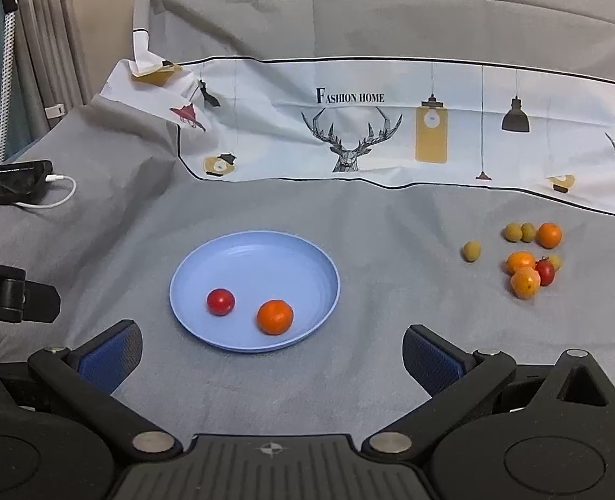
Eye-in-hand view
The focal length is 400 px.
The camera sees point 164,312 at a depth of 44.4 cm.
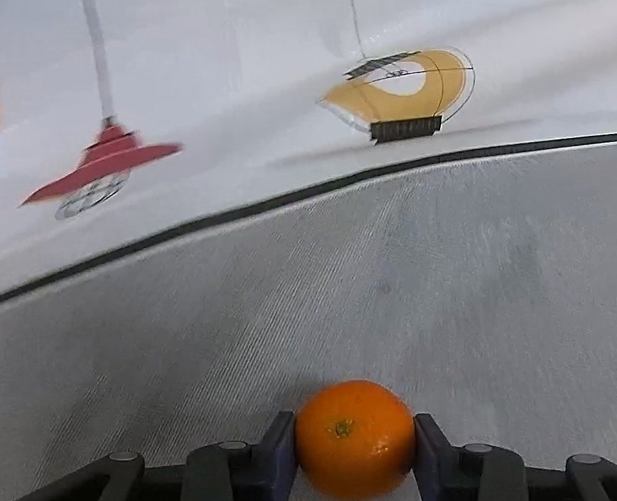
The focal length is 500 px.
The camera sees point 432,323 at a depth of 18.5 cm.
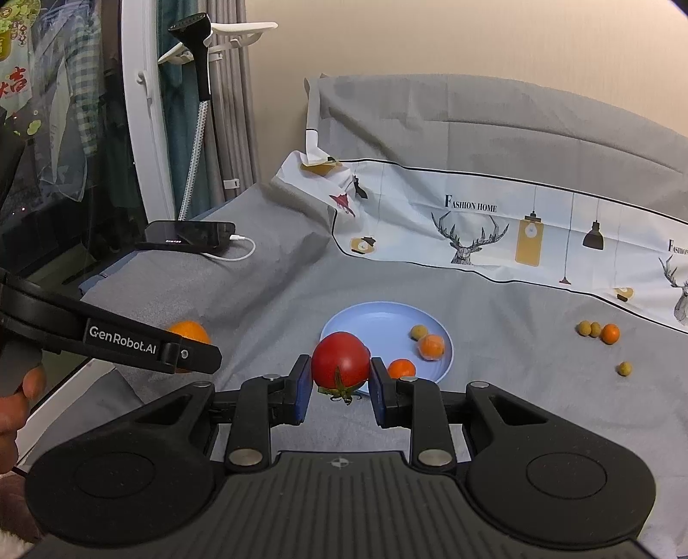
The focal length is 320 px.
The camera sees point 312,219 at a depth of 60.4 cm.
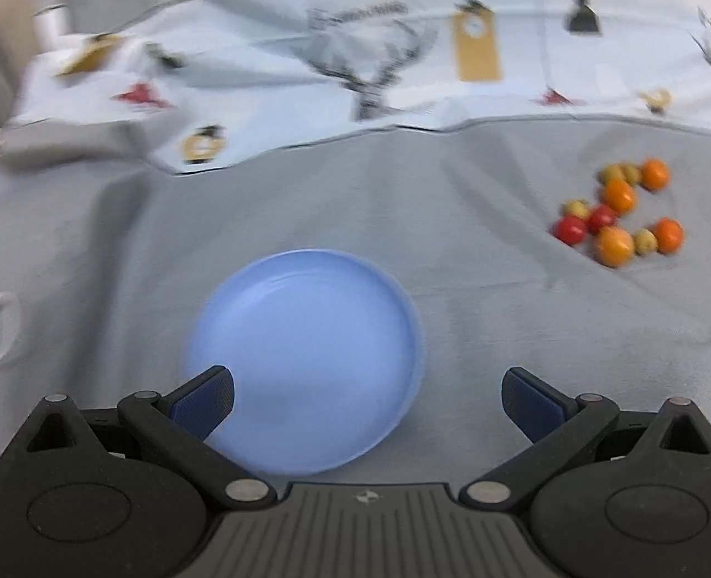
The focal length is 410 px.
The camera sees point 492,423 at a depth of 29.0 cm.
